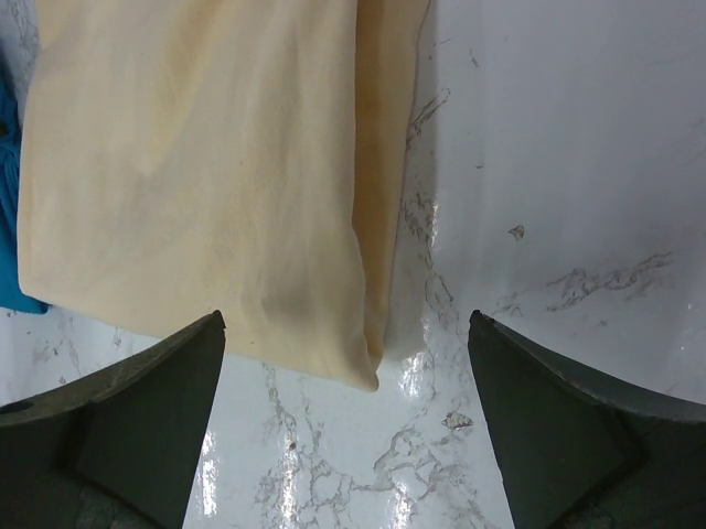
Prompt: With a tolerance of 30mm, is the gripper pointed at the yellow cloth near <214, 143>?
Response: No

Prompt: how far is the yellow cloth near <214, 143> in front of gripper along the direction its pointing
Give it in mm.
Response: Approximately 63mm

